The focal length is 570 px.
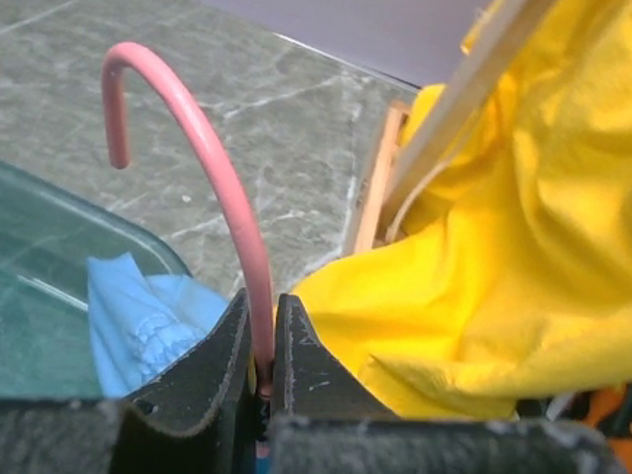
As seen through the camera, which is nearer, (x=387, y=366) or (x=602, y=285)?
(x=602, y=285)

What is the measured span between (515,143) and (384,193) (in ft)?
0.44

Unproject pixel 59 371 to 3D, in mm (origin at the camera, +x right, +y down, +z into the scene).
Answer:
(-180, 94, 392)

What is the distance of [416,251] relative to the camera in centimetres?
47.7

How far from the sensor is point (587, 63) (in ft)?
0.99

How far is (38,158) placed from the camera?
48.3cm

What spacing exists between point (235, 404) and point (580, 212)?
0.28 metres

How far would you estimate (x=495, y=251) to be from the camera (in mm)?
454

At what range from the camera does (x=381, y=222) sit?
0.50 meters

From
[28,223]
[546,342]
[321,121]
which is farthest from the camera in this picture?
[321,121]

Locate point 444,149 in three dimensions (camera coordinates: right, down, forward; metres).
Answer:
(0.097, -0.067, 0.438)

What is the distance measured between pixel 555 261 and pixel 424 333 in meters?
0.12

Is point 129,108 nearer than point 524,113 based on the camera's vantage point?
No

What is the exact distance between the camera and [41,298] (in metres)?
0.42

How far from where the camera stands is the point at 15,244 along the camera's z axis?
0.43 meters

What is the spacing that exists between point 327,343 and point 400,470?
41.8 cm

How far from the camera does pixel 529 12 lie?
1.124 feet

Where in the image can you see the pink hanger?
[216, 162]
